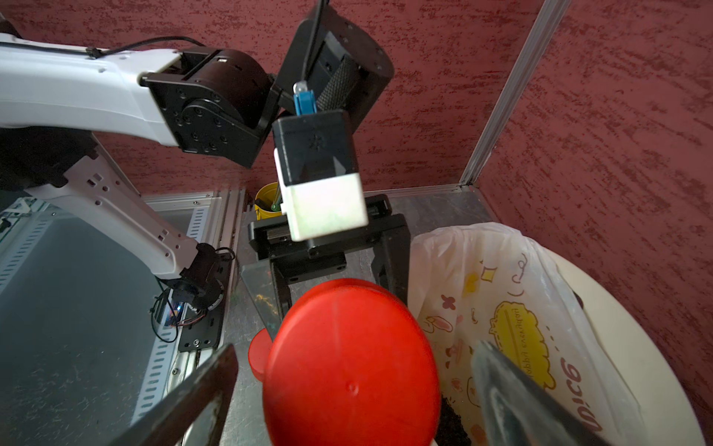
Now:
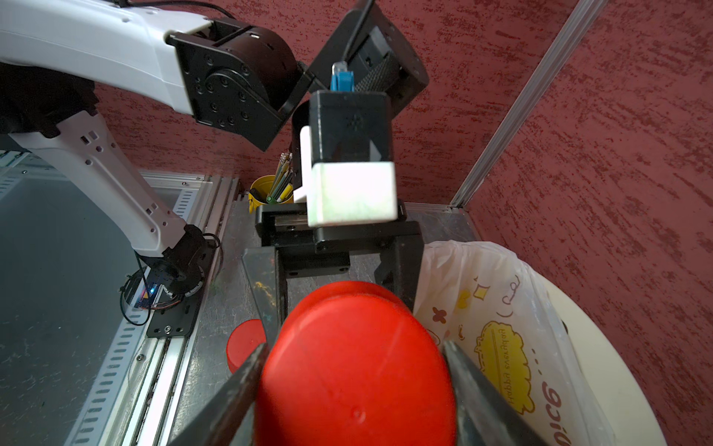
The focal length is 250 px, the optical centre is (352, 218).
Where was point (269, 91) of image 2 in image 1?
[243, 112]
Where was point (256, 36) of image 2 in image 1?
[224, 59]
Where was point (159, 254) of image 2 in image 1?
[177, 276]
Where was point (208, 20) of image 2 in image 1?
[178, 53]
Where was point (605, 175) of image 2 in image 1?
[618, 131]
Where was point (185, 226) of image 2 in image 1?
[197, 246]
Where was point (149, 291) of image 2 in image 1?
[176, 309]
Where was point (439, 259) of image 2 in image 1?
[439, 248]
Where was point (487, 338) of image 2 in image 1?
[501, 318]
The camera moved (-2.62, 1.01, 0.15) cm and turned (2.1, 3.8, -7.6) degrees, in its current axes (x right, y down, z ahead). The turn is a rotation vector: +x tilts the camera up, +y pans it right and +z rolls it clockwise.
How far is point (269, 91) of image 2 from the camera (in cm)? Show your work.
Same point in image 1: (243, 112)
Lens distortion: small, but non-square pixels can throw off triangulation
Estimated depth ~ 18.0 cm
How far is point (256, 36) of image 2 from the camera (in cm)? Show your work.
Same point in image 1: (224, 59)
Lens distortion: small, but non-square pixels can throw off triangulation
Estimated depth ~ 19.1 cm
